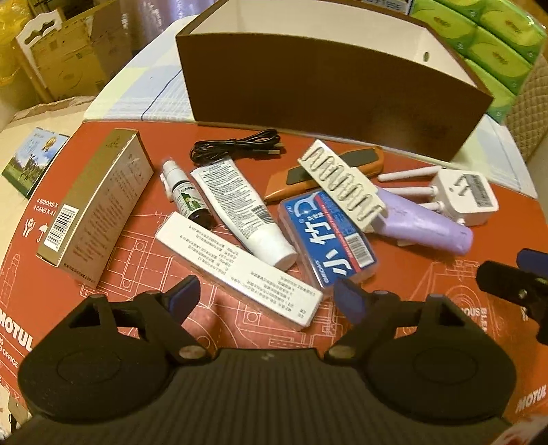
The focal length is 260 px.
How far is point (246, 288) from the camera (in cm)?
16.1
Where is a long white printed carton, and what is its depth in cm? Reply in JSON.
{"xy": [239, 270], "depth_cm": 16.6}
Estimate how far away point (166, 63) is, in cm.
36.8
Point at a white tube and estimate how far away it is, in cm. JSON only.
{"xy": [239, 208], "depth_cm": 22.0}
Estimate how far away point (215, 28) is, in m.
0.27
